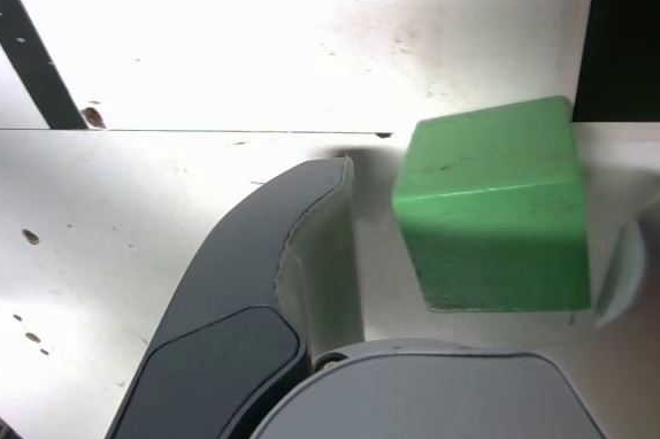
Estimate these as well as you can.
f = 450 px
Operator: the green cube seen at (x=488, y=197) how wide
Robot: About 4 centimetres
